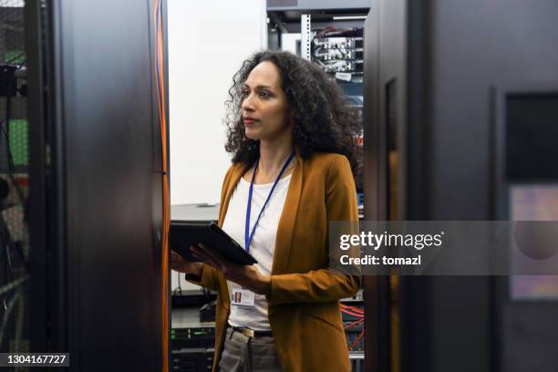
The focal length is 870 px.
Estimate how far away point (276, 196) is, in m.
2.301
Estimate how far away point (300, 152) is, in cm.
233.4
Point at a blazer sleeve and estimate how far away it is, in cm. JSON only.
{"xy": [324, 277], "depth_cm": 220.1}
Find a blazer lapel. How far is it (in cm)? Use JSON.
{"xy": [288, 221], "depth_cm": 221.3}
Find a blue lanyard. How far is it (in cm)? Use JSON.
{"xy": [249, 206], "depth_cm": 231.4}
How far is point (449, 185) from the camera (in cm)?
130.3
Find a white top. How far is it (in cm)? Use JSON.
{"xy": [257, 242], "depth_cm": 226.6}
